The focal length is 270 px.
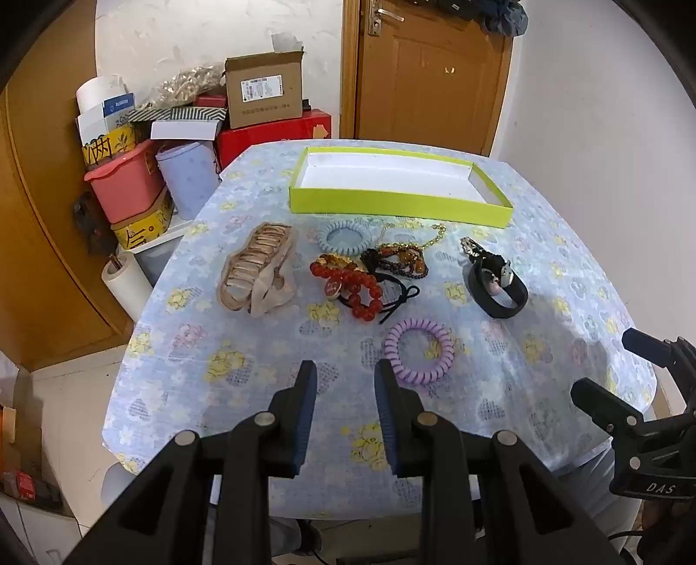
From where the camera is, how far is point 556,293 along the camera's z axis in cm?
23.3

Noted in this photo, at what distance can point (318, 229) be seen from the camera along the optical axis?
0.278 meters

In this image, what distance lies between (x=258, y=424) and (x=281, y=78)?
93.5 cm

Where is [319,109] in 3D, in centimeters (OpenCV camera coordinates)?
(-10.1, -73.4, 85.2)

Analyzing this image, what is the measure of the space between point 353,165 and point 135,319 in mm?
874

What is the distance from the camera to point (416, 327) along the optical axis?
199 millimetres

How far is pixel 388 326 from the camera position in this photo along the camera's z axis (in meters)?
0.201

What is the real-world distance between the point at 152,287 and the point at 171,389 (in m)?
0.927

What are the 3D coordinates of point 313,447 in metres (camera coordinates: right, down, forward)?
(-0.019, 0.089, 0.141)

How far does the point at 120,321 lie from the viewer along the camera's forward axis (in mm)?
668

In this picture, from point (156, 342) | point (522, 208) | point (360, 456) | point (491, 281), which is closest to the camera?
point (360, 456)

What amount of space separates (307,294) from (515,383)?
0.600 ft

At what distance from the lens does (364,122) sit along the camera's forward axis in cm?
94.2

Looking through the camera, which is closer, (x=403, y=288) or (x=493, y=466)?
(x=493, y=466)

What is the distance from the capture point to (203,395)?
15.7cm

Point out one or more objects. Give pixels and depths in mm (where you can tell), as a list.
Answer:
- light blue coil hair tie (344, 237)
- lime-green box (392, 204): 288 mm
- cardboard carton (263, 89): 627 mm
- dark beaded bracelet (403, 259)
- beige fabric band (257, 272)
- red bead bracelet (353, 287)

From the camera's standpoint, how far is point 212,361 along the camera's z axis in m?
0.175

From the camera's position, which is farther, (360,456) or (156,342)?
(156,342)
